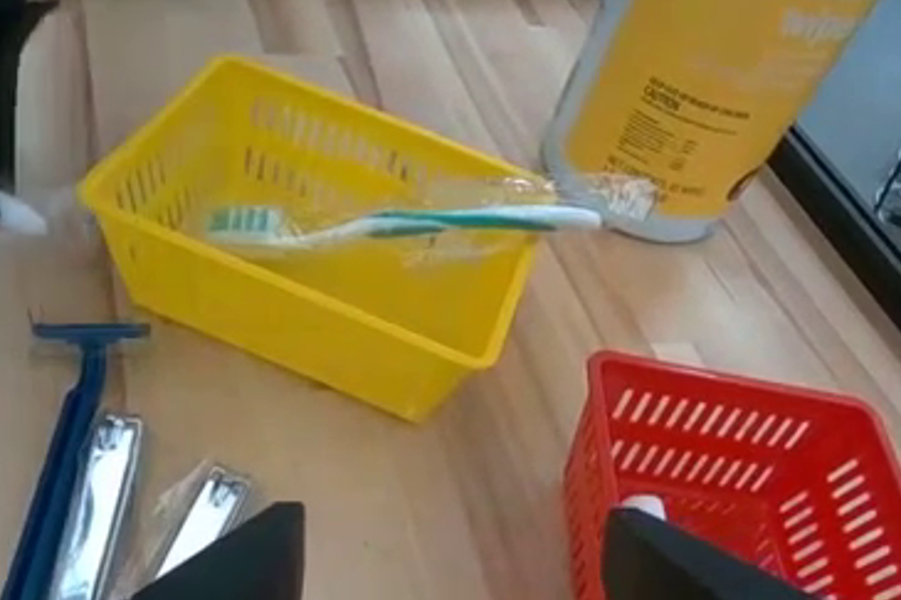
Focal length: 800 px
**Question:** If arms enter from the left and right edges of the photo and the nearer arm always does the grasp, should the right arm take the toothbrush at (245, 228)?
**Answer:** no

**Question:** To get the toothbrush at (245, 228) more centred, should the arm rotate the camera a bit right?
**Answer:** no

